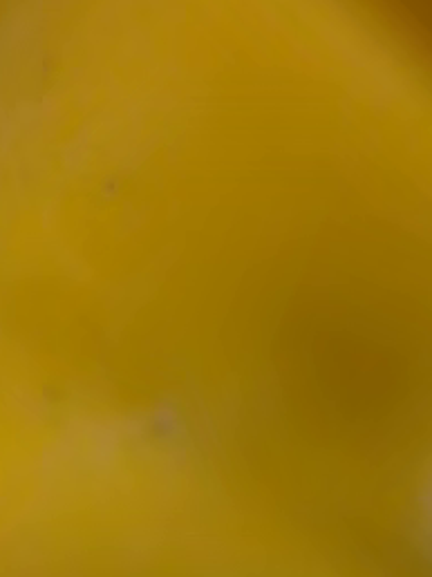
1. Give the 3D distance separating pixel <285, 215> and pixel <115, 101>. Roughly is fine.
It's about 3 centimeters.
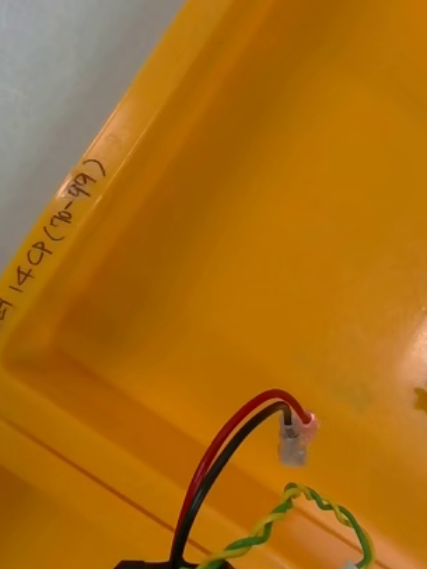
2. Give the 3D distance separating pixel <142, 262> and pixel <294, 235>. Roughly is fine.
It's about 8 centimeters.
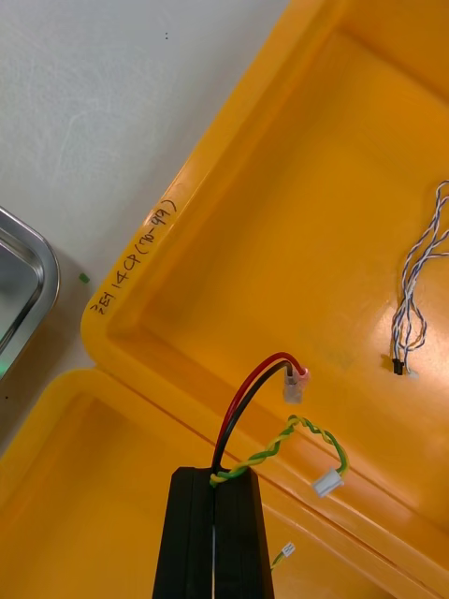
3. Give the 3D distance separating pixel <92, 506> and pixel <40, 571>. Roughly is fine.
It's about 7 centimeters.
